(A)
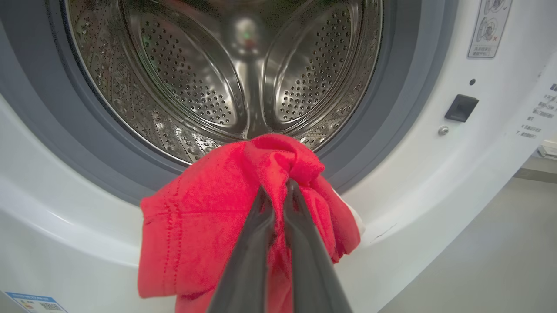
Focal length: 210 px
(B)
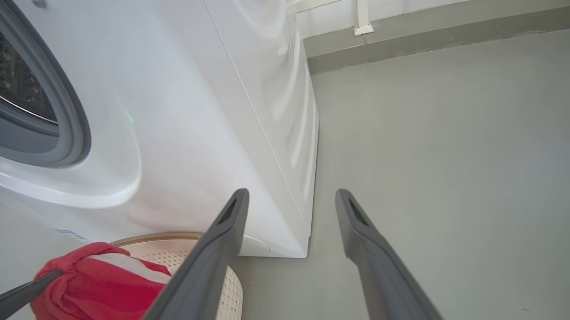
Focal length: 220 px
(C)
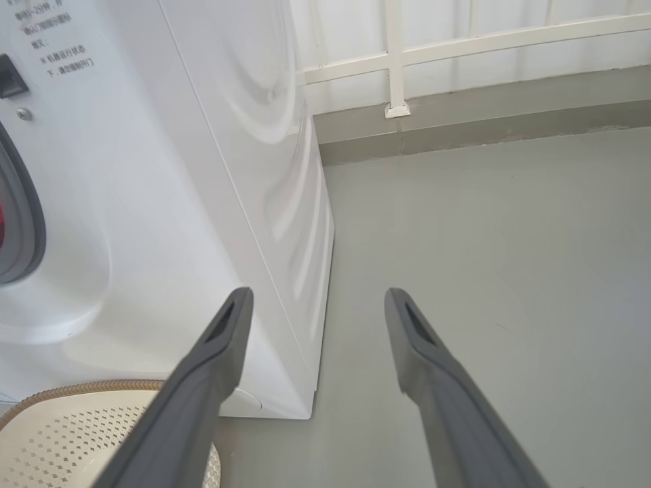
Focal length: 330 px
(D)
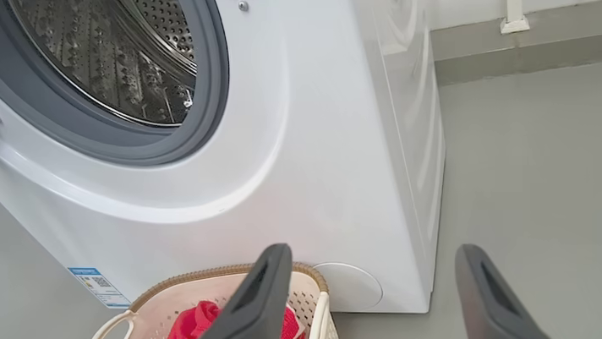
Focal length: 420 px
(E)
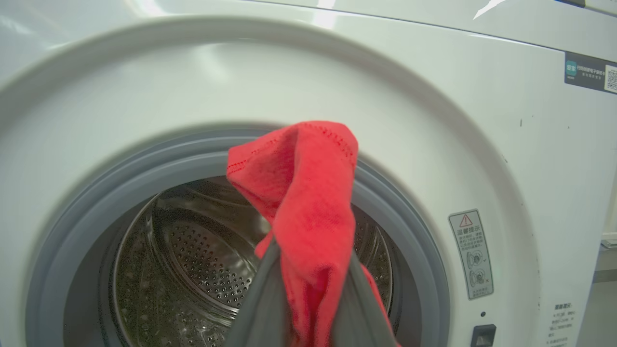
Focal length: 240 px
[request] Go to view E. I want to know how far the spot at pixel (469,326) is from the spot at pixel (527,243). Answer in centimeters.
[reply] 8.2 centimetres
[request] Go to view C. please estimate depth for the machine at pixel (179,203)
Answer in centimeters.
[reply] 22.0 centimetres
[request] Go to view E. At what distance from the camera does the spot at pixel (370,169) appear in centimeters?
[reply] 16.6 centimetres
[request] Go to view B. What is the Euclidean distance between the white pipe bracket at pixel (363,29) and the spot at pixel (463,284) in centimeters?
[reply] 100.1 centimetres
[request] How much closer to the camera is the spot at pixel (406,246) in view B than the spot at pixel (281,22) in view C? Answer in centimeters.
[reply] 9.6 centimetres
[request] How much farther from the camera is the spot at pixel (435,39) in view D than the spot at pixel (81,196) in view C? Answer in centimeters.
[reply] 110.2 centimetres
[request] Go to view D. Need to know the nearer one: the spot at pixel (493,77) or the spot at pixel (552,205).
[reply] the spot at pixel (552,205)
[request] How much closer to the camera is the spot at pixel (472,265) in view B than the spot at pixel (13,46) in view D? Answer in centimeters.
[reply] 27.3 centimetres
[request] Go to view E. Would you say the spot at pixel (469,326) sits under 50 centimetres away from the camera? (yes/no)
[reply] yes
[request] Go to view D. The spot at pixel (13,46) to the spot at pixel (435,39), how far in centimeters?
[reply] 111.1 centimetres
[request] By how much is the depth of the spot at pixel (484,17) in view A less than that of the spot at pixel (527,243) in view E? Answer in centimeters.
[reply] 3.8 centimetres
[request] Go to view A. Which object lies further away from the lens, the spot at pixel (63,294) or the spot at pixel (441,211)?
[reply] the spot at pixel (63,294)
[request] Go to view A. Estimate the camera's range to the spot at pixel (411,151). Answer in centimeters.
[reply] 19.6 centimetres
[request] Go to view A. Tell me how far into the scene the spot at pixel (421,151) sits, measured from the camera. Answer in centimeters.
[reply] 19.6 centimetres
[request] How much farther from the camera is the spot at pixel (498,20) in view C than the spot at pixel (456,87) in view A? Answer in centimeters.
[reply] 85.2 centimetres
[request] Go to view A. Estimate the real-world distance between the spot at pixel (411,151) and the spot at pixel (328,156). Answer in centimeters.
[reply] 8.1 centimetres
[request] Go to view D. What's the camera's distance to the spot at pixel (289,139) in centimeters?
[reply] 43.9 centimetres
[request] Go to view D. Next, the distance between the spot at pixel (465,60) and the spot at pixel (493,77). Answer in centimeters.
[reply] 9.2 centimetres
